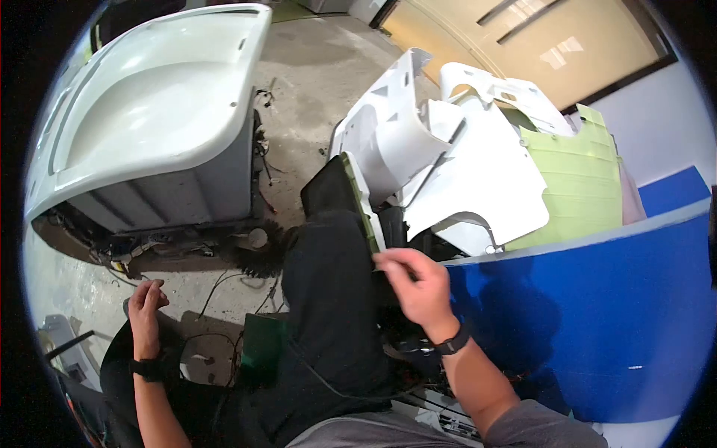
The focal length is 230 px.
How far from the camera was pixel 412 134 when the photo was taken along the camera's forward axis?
18.44 inches

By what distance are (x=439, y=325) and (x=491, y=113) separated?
50.5 centimetres

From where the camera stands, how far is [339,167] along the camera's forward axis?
2.103 feet

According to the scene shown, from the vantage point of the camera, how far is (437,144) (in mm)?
474

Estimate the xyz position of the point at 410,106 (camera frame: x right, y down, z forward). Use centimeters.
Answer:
(8.1, -29.5, 46.3)

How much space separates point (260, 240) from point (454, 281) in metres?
0.559

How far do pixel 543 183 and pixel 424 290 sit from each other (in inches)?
13.18

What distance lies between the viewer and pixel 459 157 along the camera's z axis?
0.518m

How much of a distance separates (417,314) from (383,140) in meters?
0.432

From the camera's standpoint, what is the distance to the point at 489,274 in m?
0.468

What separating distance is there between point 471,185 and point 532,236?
19.5 centimetres

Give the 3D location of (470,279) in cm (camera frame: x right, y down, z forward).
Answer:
(23.2, 10.6, 52.0)

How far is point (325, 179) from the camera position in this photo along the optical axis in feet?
2.230

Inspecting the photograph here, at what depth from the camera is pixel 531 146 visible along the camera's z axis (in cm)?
39.1

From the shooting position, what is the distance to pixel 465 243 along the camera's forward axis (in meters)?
0.611

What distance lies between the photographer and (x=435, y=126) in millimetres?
566

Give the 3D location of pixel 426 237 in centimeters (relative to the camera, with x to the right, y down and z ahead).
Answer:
(14.1, 0.3, 62.2)
